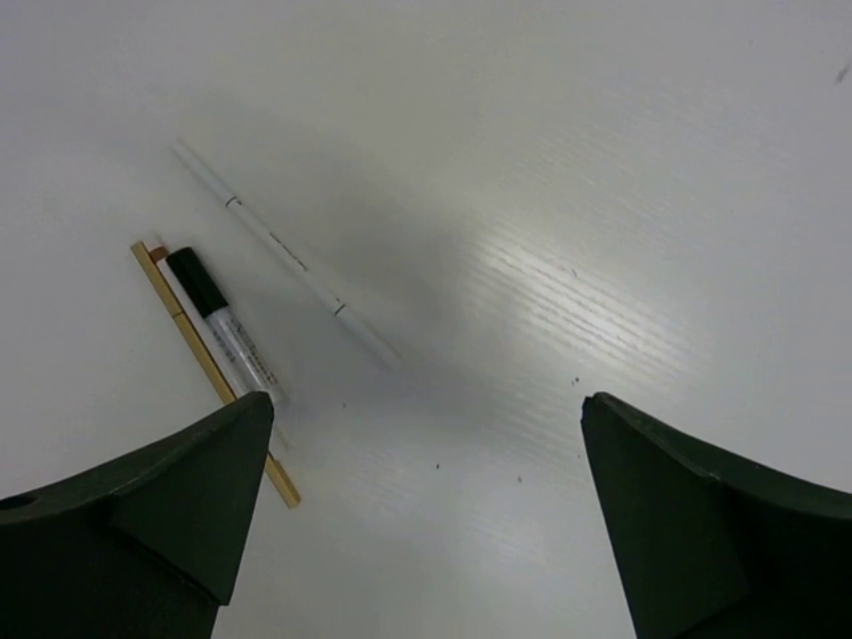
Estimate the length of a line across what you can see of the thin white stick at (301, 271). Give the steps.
True span ≈ 15.3 cm
Opposite edges: (174, 144), (398, 368)
Span in the image = sqrt((398 - 174)^2 + (368 - 144)^2) = 317 px
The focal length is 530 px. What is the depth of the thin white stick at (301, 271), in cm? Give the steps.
Distance from the camera = focal length * true span / span in the image = 530 * 15.3 / 317 = 25.6 cm
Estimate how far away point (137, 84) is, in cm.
24.8
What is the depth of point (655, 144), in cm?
24.7
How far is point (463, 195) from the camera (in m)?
0.251
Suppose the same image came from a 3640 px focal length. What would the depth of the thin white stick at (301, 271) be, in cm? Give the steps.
Distance from the camera = focal length * true span / span in the image = 3640 * 15.3 / 317 = 175.7 cm
